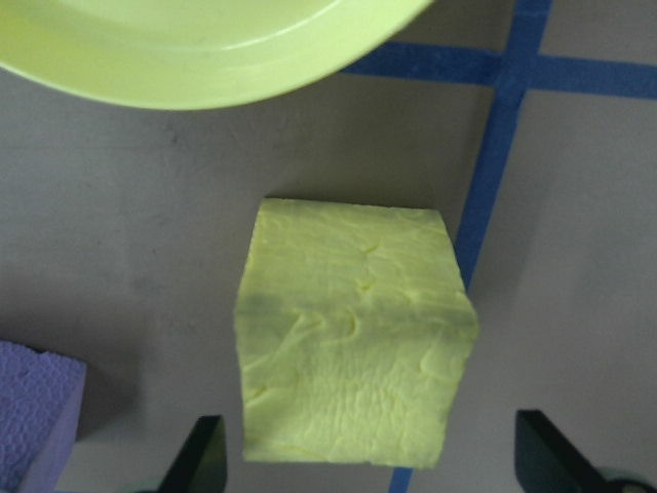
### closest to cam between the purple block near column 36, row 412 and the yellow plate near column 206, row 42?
the yellow plate

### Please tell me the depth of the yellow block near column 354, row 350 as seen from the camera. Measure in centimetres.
12.2 centimetres

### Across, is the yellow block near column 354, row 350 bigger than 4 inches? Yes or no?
no

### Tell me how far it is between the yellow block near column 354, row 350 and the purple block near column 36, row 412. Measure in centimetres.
13.7 centimetres

